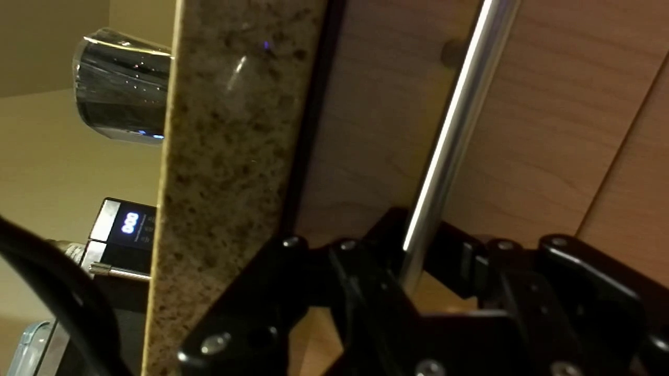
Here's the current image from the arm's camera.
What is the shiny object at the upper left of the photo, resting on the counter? A clear glass or cup
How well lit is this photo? It is rather dim, with a warm yellowish tone and dark shadows.
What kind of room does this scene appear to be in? It looks like a kitchen, with a speckled stone countertop and wooden cabinetry.
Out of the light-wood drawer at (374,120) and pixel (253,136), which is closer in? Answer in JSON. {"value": "pixel (253,136)"}
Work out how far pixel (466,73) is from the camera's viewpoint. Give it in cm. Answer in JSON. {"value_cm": 11.5}
